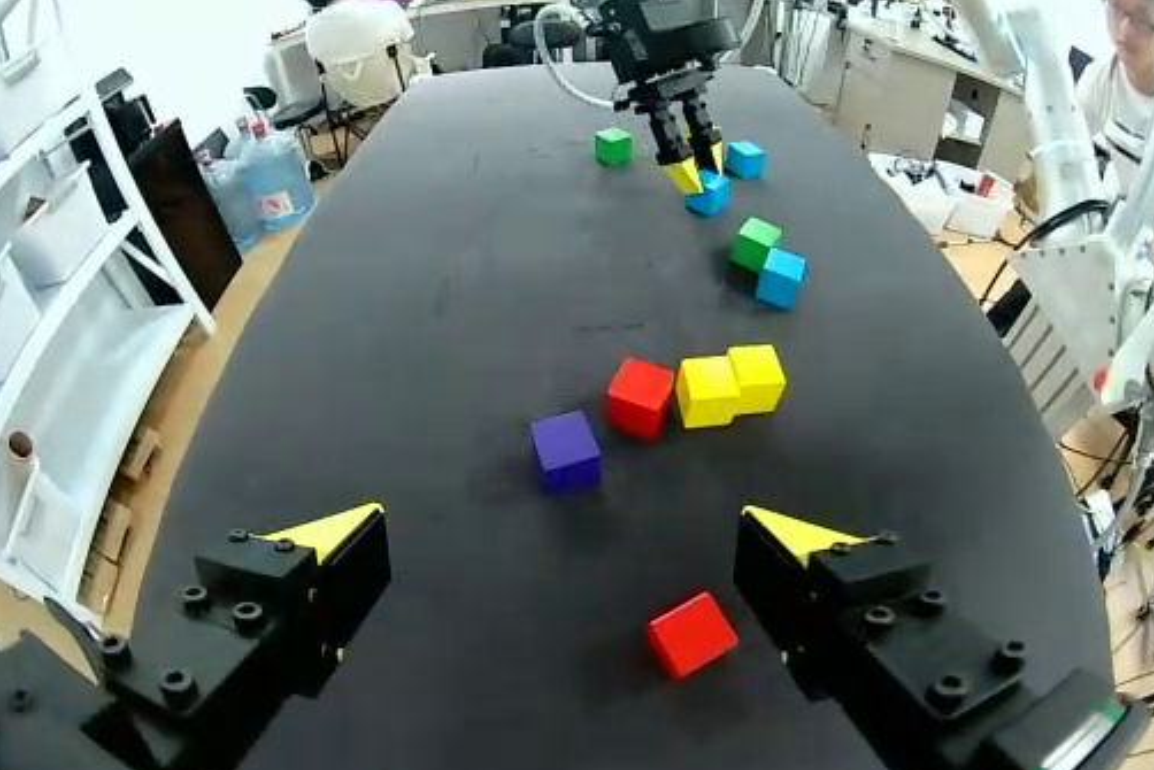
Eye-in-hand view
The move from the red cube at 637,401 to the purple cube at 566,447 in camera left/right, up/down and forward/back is 4 cm to the left, 2 cm down and 2 cm back.
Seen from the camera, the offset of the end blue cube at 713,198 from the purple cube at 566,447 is 14 cm to the right, 18 cm up and 17 cm forward.
